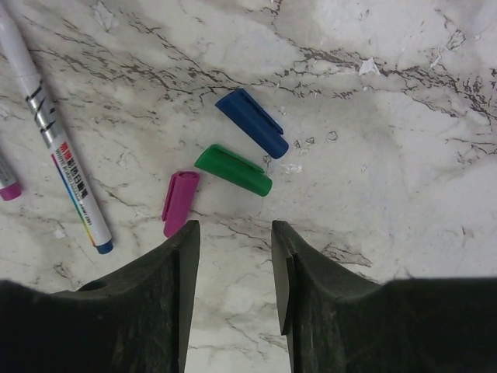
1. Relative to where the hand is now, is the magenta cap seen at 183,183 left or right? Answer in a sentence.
The side of the gripper that the magenta cap seen at 183,183 is on is the left.
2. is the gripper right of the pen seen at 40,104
yes
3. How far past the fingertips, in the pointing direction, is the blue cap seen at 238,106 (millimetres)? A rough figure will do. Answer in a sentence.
Along the tool axis, the blue cap seen at 238,106 sits beyond the tool tip by 40 mm.
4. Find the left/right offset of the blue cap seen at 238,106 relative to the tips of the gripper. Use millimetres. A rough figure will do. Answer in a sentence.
The left/right gap between the gripper fingers and the blue cap seen at 238,106 measures 2 mm to the right.
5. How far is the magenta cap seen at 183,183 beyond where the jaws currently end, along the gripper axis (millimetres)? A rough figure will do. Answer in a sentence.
Counting only the direction the gripper points, the magenta cap seen at 183,183 is ahead of the jaw tips by 23 mm.
